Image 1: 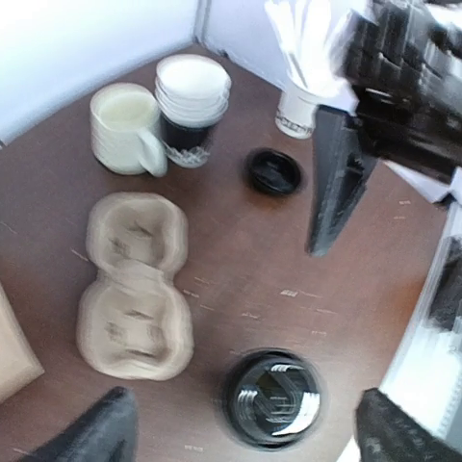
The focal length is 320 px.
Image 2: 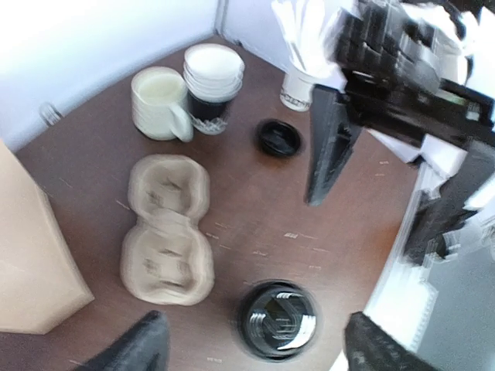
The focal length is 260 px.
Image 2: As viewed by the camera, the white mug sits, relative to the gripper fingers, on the left.
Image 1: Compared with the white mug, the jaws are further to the right in the image.
